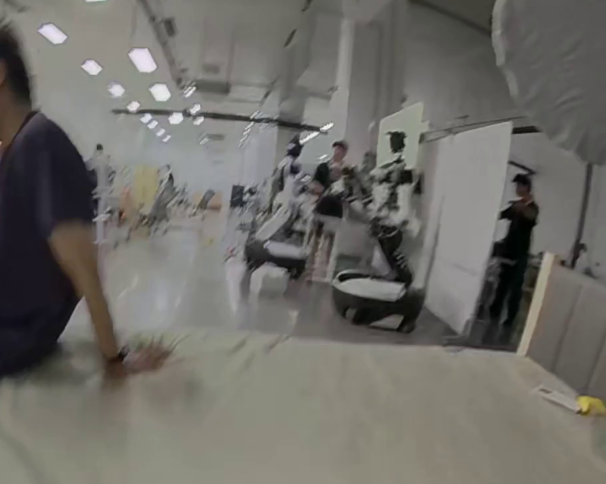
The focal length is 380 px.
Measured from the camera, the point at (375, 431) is 0.62 m away.
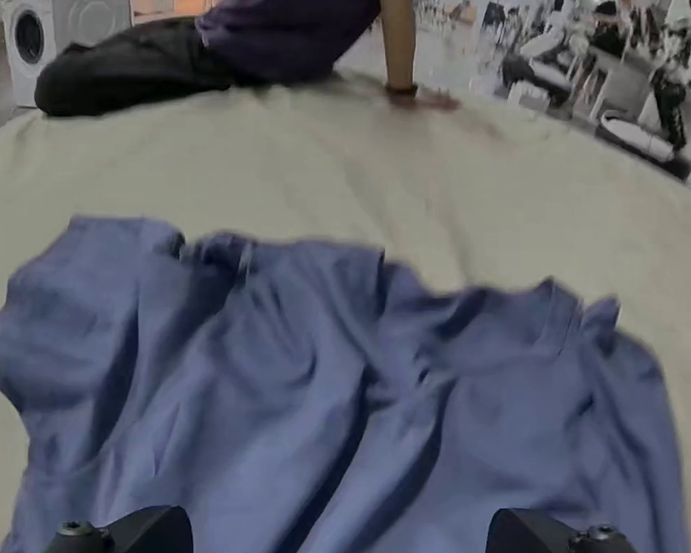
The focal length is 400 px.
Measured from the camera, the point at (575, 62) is 3.18 m away.
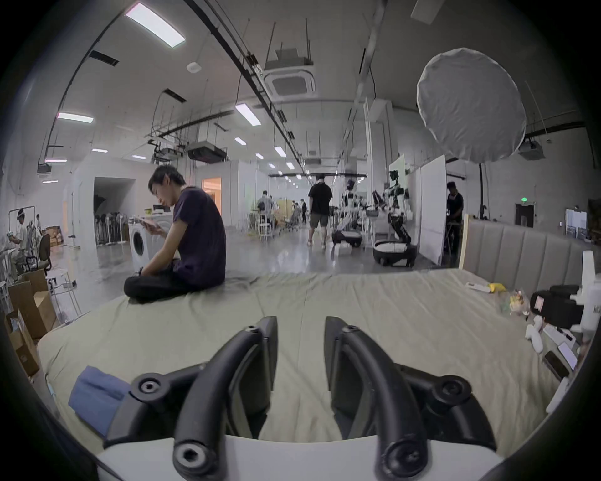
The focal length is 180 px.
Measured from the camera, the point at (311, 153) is 7.44 m away.
